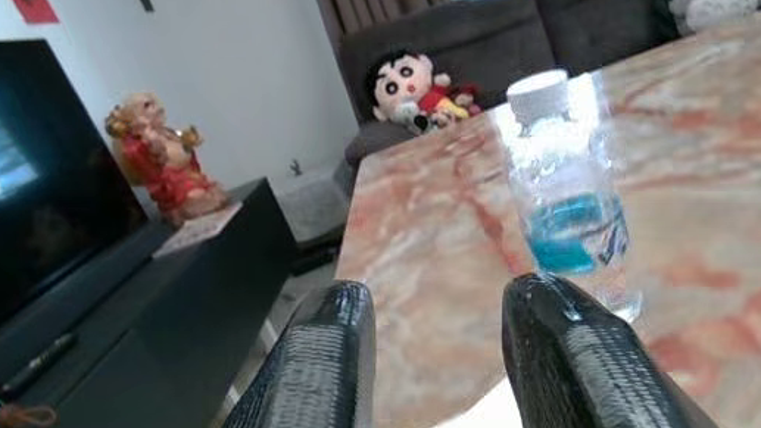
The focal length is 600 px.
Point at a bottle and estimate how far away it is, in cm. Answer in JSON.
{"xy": [568, 202], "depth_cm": 29.1}
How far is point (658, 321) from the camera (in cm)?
31.1
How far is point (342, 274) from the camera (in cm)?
53.8
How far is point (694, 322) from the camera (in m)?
0.300
